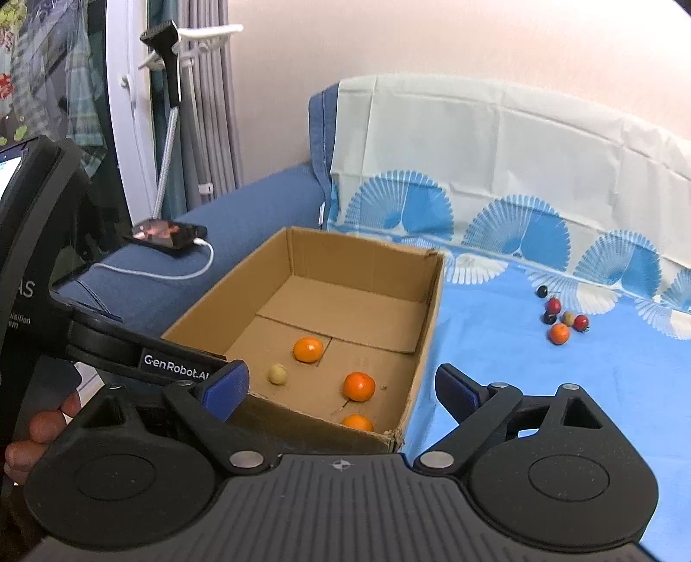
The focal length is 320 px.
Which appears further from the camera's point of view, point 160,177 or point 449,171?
point 160,177

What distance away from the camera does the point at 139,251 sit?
17.21 inches

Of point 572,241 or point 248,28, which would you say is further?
point 248,28

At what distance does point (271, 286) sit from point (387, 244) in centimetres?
21.2

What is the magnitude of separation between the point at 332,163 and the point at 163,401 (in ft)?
2.59

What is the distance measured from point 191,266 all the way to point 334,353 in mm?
245

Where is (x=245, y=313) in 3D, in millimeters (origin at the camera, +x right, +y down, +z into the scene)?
(-152, 37, 490)

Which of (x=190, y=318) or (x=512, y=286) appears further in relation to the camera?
(x=512, y=286)

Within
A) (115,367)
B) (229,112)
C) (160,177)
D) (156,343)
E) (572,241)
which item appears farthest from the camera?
(229,112)

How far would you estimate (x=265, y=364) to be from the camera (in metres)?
0.44

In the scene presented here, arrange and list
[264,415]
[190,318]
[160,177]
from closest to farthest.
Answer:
[264,415] < [190,318] < [160,177]

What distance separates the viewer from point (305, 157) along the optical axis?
1.03 meters

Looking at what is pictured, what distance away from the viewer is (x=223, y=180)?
1.07 meters

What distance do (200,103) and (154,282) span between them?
0.78m

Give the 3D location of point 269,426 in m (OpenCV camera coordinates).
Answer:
(-0.072, 0.132, 0.291)

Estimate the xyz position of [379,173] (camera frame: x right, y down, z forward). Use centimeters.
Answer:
(8.8, -28.2, 74.6)

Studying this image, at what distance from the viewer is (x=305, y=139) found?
98.8 centimetres

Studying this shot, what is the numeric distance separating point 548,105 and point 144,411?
828 mm

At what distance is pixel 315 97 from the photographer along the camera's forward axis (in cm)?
73.2

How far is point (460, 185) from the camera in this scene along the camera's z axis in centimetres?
68.4

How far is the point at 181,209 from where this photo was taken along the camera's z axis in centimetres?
92.7

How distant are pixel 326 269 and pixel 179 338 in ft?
1.00

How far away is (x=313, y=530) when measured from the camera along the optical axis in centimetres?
3.9
